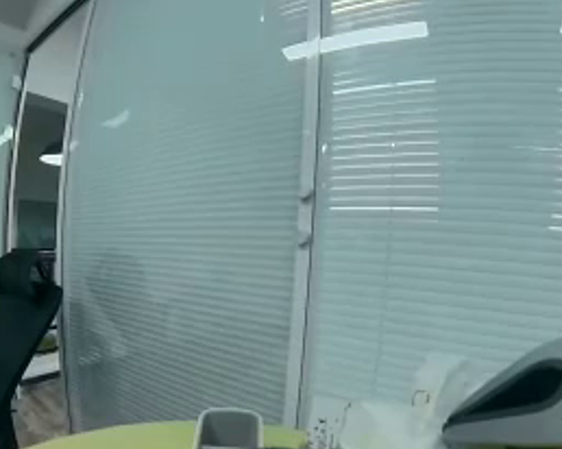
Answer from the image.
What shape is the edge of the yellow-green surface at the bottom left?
Curved, like a rounded arc
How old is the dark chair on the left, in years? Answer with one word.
Unknown
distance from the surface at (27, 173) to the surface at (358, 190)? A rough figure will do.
About 2259 millimetres, straight-line.
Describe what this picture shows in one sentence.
An indoor room with a glass partition backed by closed blinds, a dark chair at the left, and the edge of a yellow-green surface with a small grey open-topped container at the bottom.
